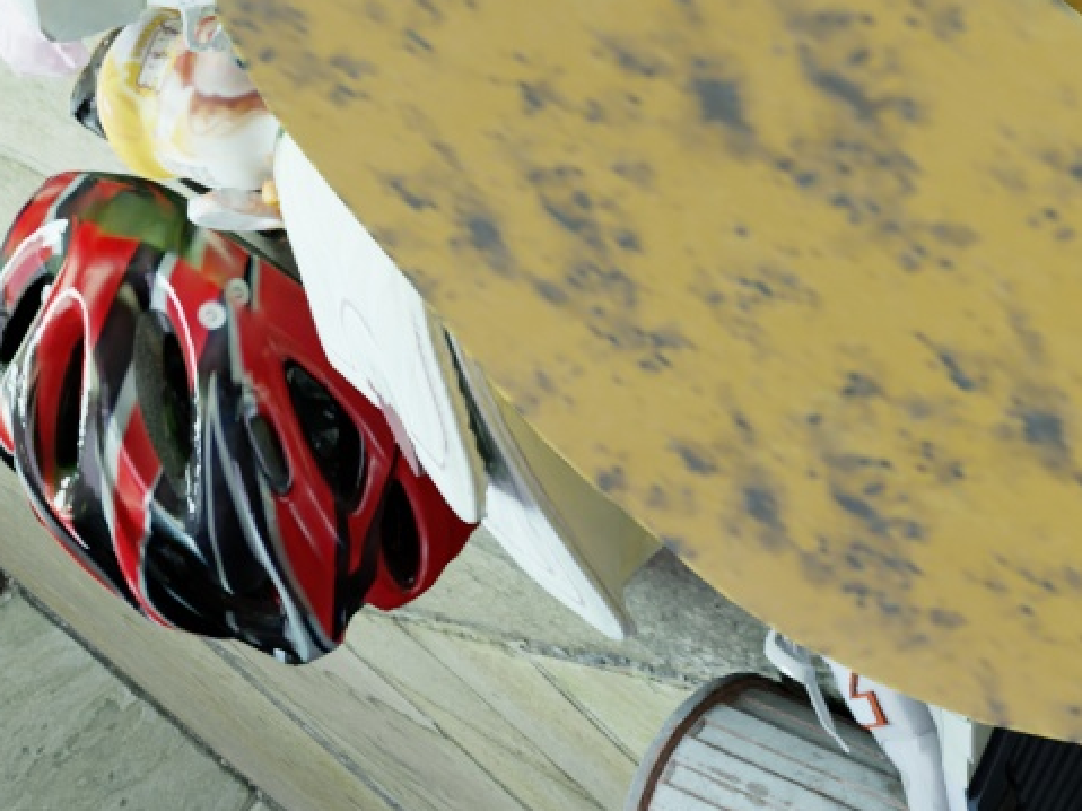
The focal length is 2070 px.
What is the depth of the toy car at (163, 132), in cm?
80.9
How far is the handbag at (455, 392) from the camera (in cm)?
61.6
